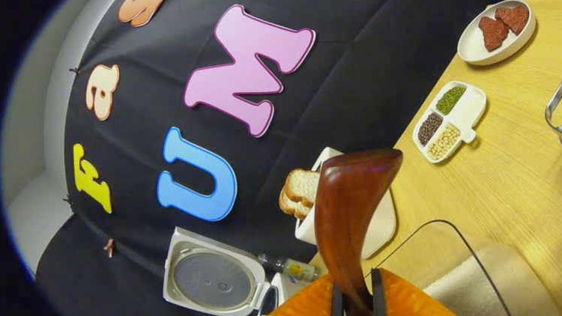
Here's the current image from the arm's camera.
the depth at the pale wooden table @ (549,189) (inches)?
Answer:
Approx. 4.5in
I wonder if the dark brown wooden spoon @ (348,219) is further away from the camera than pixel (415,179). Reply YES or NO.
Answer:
NO
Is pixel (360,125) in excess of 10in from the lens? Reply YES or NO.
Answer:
YES
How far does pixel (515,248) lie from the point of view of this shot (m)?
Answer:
Approx. 0.133m
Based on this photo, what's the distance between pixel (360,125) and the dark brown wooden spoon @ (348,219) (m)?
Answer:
Approx. 0.609m
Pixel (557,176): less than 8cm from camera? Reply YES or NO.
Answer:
NO
